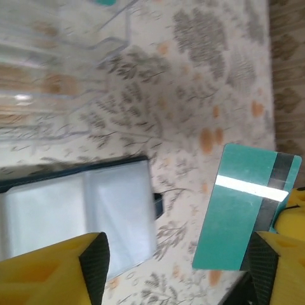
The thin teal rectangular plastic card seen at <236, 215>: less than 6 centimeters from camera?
no
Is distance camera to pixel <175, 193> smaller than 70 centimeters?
yes
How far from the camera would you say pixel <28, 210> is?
16.8 centimeters
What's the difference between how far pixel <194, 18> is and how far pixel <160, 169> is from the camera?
5.8 centimeters
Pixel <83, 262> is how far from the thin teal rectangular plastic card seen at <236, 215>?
10.7 centimeters
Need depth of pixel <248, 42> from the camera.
48.7 centimeters
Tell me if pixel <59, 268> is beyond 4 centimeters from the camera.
yes
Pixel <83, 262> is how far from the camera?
7.4 centimeters
